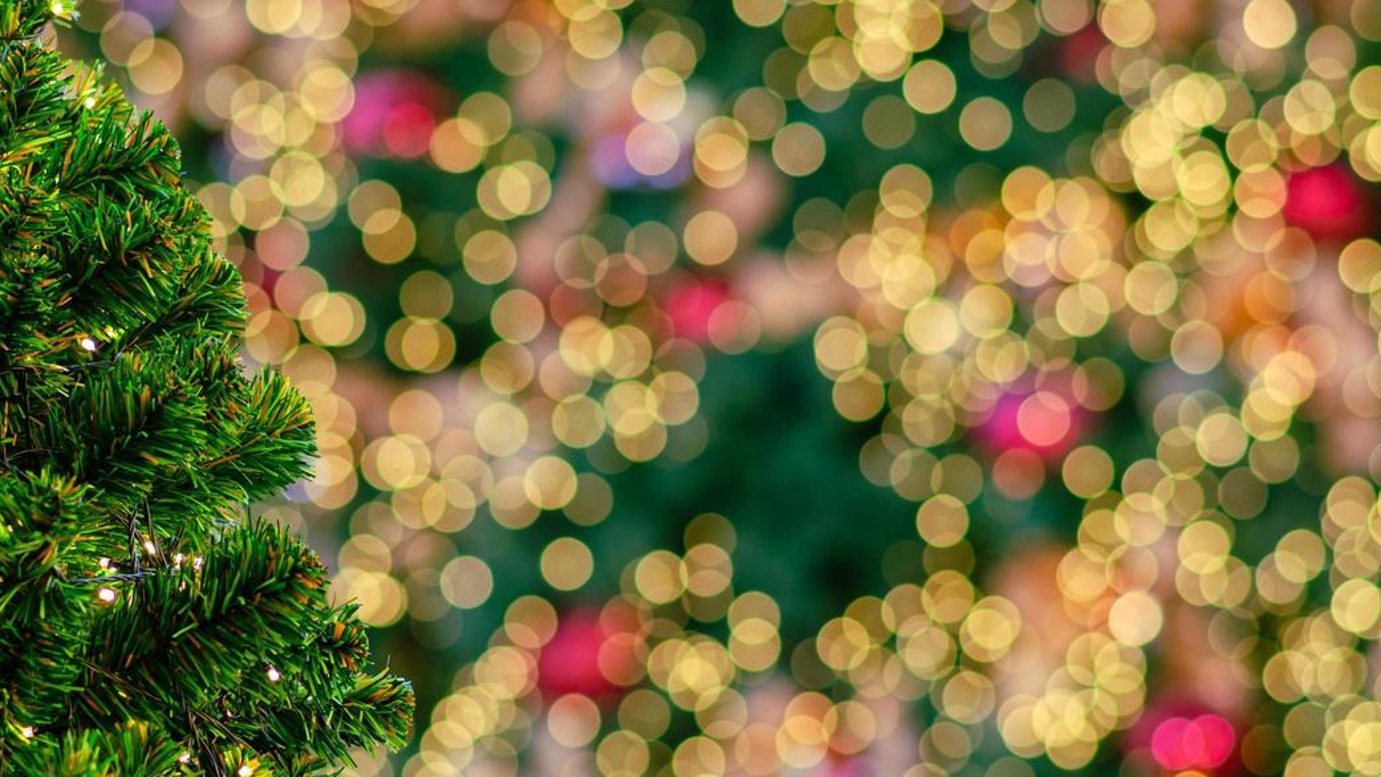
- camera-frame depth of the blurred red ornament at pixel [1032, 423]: 113.3 inches.
